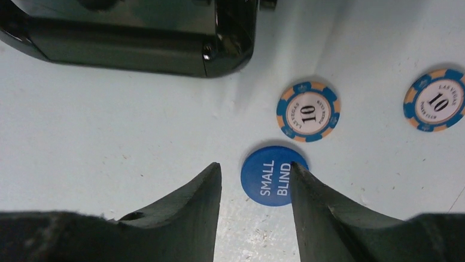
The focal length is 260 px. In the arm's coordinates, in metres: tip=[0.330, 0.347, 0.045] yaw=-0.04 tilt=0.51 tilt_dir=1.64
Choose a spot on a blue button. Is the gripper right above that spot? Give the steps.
Blue button: pixel (267, 165)
Going straight down, the gripper lands at: (257, 147)
Offset right in the picture ≈ 0.007 m
Offset up in the picture ≈ -0.013 m
Picture right, in the arm's axes = (cos(yaw), sin(yaw)) = (cos(-0.04), sin(-0.04)) = (0.999, -0.040)
Picture up, in the arm's axes = (-sin(yaw), cos(yaw)) = (0.040, 0.999)
Move = offset right * picture right + offset up * picture up = 0.007 * (0.999, -0.040) + (-0.013) * (0.040, 0.999) = (0.006, -0.013) m
Goal = tip + move = (0.330, 0.347) + (0.006, -0.013) = (0.336, 0.334) m
Distance to move = sqrt(0.006^2 + (-0.013)^2) = 0.014 m
Lined up (within 0.02 m)? 0.014 < 0.02, so yes
